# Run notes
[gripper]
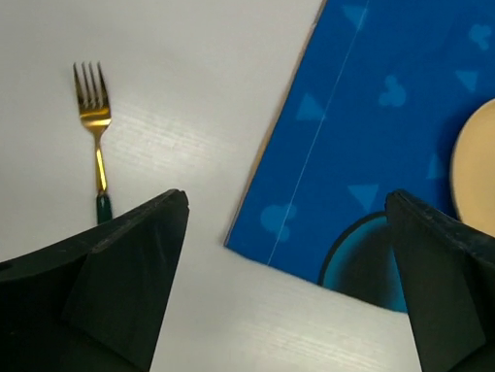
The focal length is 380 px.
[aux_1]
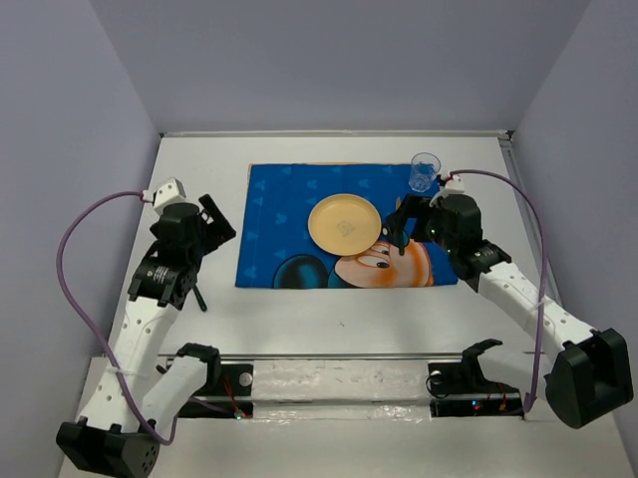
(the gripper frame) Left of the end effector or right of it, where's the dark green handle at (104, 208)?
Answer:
Left.
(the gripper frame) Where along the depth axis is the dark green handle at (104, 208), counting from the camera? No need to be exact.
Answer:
307 mm.
